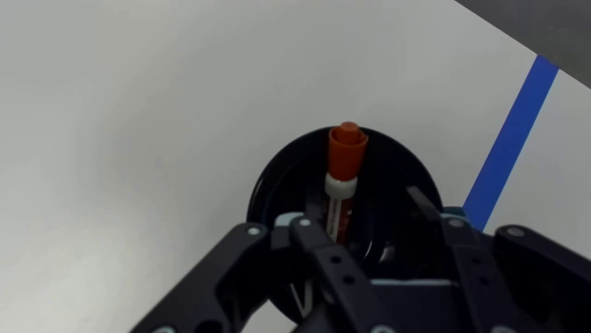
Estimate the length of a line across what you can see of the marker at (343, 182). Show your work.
Real size ≈ 1.6 cm
Opposite edges: (325, 178), (356, 185)
Apparent size = √((356 - 325)² + (185 - 178)²) = 32 px
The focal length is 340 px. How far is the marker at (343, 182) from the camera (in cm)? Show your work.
Depth = focal length · real size / apparent size = 340 · 1.6 / 32 = 17.0 cm
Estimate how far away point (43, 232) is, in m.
0.23
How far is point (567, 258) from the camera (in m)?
0.10
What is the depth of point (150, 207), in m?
0.24
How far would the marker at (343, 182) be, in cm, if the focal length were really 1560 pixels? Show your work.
Depth = focal length · real size / apparent size = 1560 · 1.6 / 32 = 78.0 cm
